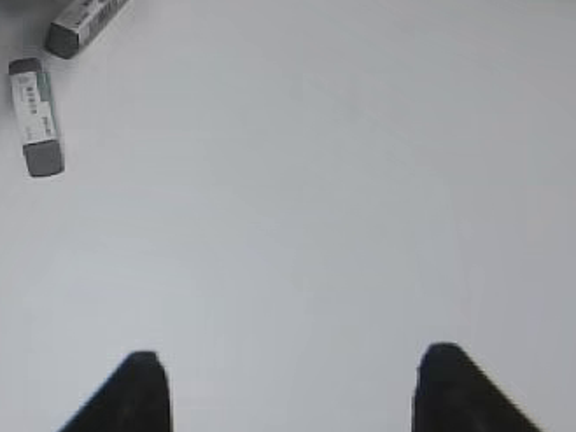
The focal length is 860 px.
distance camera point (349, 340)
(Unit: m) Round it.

0.35 meters.

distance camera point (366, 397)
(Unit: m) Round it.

0.33 meters.

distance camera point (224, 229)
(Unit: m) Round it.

0.37 meters.

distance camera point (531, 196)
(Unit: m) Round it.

0.39 meters.

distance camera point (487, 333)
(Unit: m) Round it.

0.35 meters.

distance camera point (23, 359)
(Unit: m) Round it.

0.34 meters.

